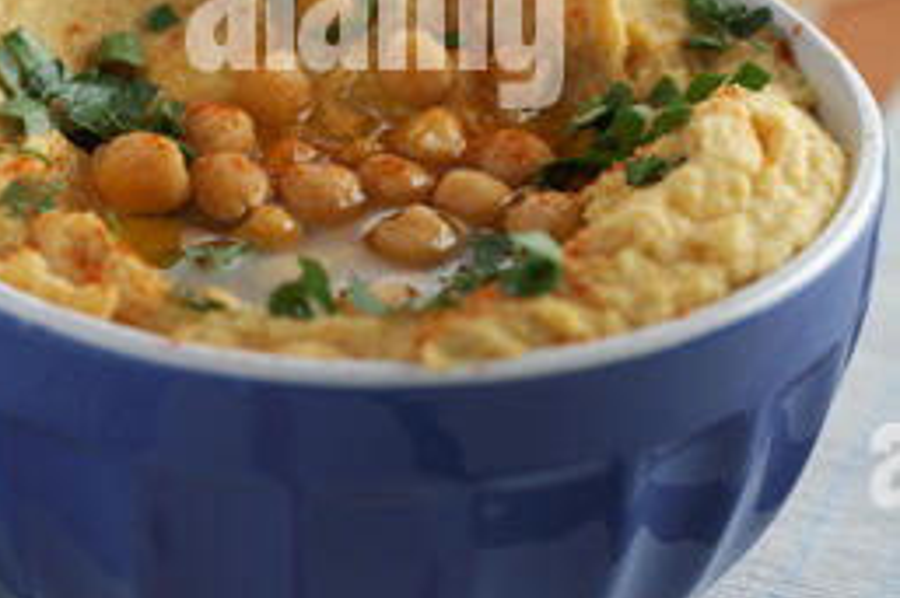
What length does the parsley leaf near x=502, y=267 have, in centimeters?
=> 1.8 centimeters.
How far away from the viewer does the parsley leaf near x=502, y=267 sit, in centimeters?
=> I'd say 46.8 centimeters.
